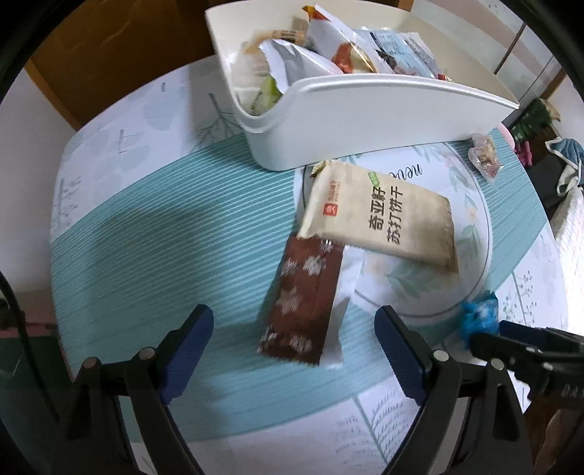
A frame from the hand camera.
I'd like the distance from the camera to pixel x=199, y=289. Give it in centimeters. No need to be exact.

Roughly 14 centimeters.

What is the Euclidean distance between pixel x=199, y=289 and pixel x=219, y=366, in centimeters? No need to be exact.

About 5 centimeters apart.

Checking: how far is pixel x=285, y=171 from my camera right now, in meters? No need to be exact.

0.17 meters, roughly.

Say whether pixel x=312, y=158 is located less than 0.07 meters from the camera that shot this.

no

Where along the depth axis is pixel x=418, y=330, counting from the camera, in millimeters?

About 137 millimeters from the camera.

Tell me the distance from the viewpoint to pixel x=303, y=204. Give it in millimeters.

About 160 millimeters from the camera.

